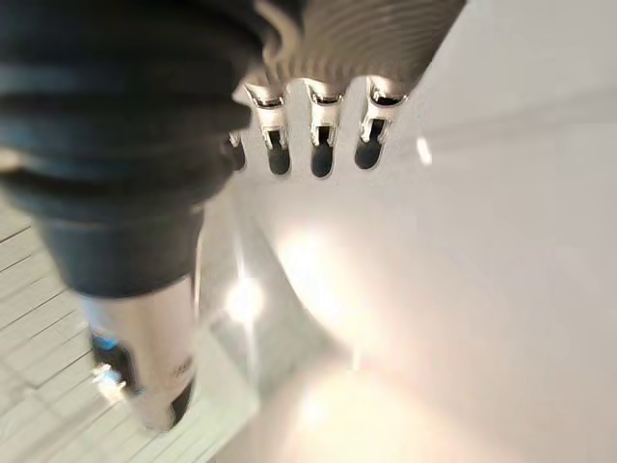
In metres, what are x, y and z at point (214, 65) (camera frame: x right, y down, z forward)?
(-0.016, -0.036, 0.060)

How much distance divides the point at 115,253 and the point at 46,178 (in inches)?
0.75

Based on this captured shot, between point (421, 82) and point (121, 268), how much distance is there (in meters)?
0.53

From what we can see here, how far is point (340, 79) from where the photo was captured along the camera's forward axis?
0.303 ft

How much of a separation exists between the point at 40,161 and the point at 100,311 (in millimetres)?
41

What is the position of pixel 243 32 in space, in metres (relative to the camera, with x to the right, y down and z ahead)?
(-0.010, -0.043, 0.062)

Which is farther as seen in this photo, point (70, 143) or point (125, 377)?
point (125, 377)

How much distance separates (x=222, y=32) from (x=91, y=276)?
61mm

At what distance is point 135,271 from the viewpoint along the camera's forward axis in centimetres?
7.3

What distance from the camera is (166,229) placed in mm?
70

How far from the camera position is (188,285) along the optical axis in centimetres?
8.6

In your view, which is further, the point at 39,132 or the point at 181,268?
the point at 181,268

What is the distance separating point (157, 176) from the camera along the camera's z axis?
0.203 ft

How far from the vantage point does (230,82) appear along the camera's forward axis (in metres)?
0.07

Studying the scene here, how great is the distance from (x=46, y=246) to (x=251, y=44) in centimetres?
6.6

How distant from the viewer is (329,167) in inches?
7.29

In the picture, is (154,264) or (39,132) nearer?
(39,132)

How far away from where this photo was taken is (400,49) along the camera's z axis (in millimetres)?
80

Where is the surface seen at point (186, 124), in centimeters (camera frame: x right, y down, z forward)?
(-2.1, -2.4, 6.0)

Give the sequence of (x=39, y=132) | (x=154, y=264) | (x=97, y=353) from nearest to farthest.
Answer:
(x=39, y=132) → (x=154, y=264) → (x=97, y=353)

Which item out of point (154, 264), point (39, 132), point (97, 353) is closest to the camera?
point (39, 132)

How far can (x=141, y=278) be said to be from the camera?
75mm
